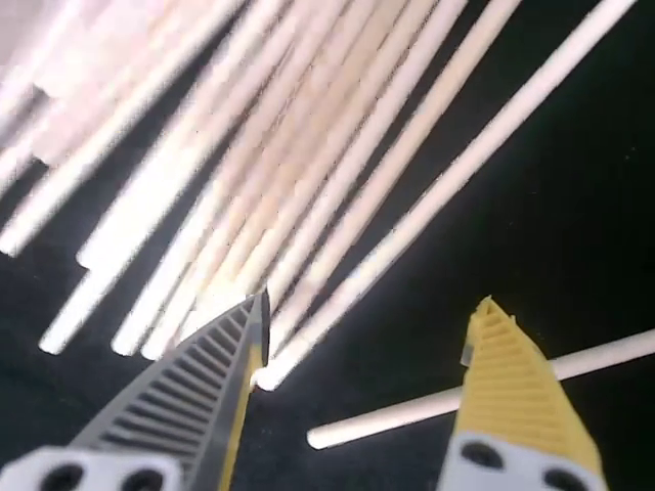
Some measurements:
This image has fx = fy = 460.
distance camera the lone chopstick located at [400, 416]
Measure in inches.
5.8

If I drew a straight line from the lone chopstick located at [400, 416] to point [110, 278], how long would it be (inches)?
4.0

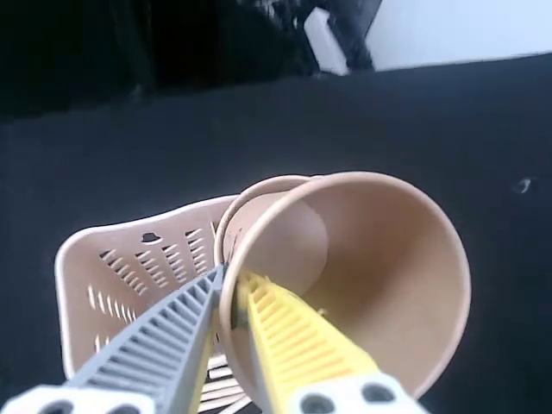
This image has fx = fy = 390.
distance camera point [429, 122]
Measure in inches.
16.9

If I drew a straight line from point [507, 214] to point [429, 122], how long would it be (inches)?
4.8

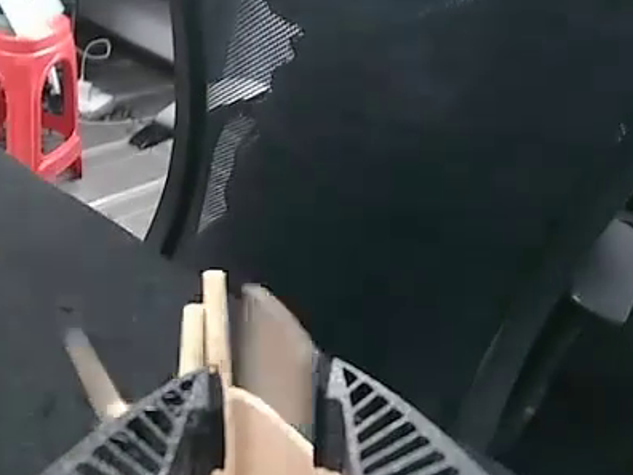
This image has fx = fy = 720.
distance camera the blurred stick located at [91, 373]
Measure in inches.
13.8

If I drew a straight line from the blurred stick located at [91, 373] to point [534, 154], how long would it be (inches)?
12.0

